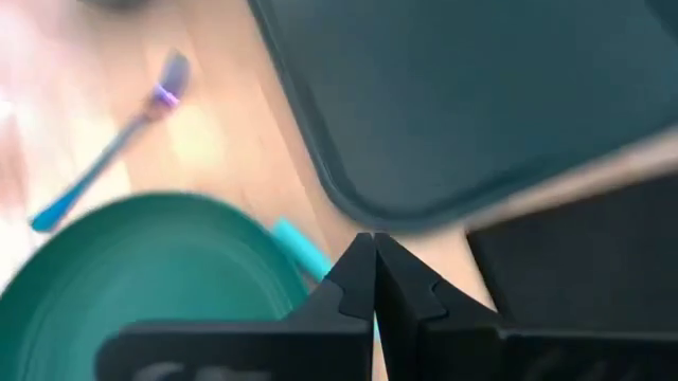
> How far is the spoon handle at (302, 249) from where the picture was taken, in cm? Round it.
26 cm
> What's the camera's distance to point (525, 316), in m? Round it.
0.23 m
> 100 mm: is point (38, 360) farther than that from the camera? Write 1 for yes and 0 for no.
1
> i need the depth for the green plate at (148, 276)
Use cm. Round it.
27 cm
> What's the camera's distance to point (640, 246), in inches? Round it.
9 in
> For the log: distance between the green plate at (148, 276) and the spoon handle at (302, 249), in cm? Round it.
13 cm
